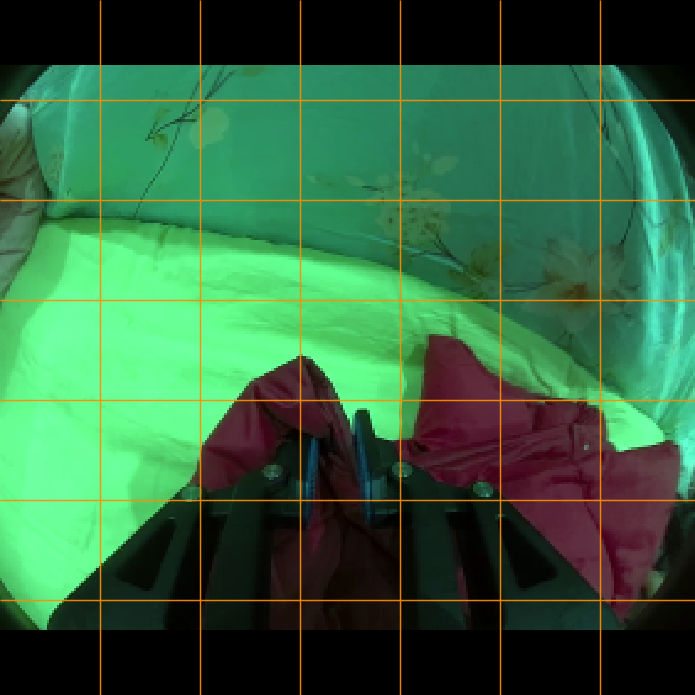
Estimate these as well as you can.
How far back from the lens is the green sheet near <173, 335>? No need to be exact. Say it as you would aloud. Sixteen centimetres
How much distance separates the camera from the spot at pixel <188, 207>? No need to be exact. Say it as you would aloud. Sixteen centimetres
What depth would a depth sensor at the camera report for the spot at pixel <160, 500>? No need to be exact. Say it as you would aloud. Thirteen centimetres
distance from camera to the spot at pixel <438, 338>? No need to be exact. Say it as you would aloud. Eighteen centimetres
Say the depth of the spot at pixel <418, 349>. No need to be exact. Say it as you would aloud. Nineteen centimetres
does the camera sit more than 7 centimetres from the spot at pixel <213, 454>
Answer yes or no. Yes
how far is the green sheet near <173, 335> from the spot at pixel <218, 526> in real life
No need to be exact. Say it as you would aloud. Fourteen centimetres
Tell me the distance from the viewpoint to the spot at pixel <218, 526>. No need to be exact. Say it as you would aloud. Six centimetres
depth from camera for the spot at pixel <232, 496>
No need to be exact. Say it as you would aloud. Seven centimetres
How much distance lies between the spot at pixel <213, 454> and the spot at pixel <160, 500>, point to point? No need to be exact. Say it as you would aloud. Nine centimetres
